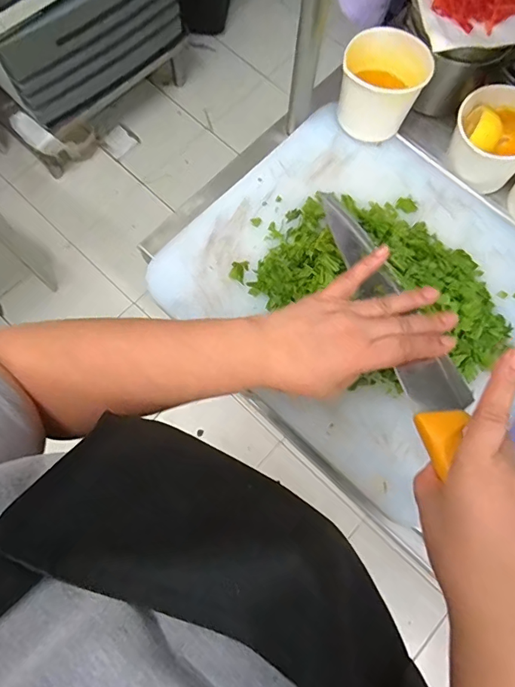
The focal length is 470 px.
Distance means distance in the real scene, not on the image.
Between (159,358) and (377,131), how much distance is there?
0.39 m

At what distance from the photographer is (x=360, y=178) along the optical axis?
1.798ft

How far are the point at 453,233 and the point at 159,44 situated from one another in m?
1.28

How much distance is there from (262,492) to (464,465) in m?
0.13

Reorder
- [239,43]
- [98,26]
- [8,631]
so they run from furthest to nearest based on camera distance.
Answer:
1. [239,43]
2. [98,26]
3. [8,631]

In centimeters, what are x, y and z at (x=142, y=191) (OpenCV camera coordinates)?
(-35.4, -46.8, 145.4)

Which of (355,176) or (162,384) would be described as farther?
(355,176)

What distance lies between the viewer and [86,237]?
148.1 centimetres

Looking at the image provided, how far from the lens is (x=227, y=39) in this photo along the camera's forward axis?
176.2 cm

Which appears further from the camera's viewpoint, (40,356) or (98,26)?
(98,26)

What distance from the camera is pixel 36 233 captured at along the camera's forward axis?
148.8 centimetres

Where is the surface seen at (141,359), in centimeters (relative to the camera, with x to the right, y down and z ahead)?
(-8.6, 1.2, 35.1)

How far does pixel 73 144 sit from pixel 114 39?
0.32 m

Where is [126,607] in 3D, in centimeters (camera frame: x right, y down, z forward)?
(-5.2, 10.5, 18.7)

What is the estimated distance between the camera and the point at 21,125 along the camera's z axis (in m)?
1.33

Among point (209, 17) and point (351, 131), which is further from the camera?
point (209, 17)

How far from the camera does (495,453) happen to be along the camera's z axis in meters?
0.29

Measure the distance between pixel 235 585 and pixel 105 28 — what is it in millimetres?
1451

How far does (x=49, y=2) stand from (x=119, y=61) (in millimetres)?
254

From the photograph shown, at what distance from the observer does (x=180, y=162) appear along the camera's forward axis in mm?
1487

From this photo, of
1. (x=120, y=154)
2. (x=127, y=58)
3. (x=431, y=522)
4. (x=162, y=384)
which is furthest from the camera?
(x=120, y=154)

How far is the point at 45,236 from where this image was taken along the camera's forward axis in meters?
1.47

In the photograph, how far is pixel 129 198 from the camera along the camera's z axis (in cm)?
146.1
